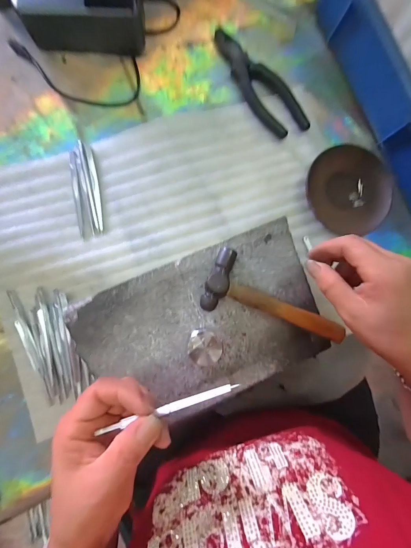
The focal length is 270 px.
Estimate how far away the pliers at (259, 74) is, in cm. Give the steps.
Edges: (218, 27), (287, 135)
Actual size across the line of sight ≈ 16.3 cm
Size in the image = √((287 - 218)² + (135 - 27)²) = 128 px
Depth = focal length · actual size / size in the image = 270 · 16.3 / 128 = 34.4 cm
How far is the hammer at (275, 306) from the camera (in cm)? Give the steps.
Edges: (200, 296), (345, 332)
Actual size across the line of sight ≈ 15.2 cm
Size in the image = √((345 - 200)² + (332 - 296)²) = 149 px
Depth = focal length · actual size / size in the image = 270 · 15.2 / 149 = 27.5 cm
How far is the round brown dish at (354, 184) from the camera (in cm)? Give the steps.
Edges: (349, 144), (349, 234)
Actual size across the line of sight ≈ 11.9 cm
Size in the image = 234 - 144 = 90 px
Depth = focal length · actual size / size in the image = 270 · 11.9 / 90 = 35.7 cm
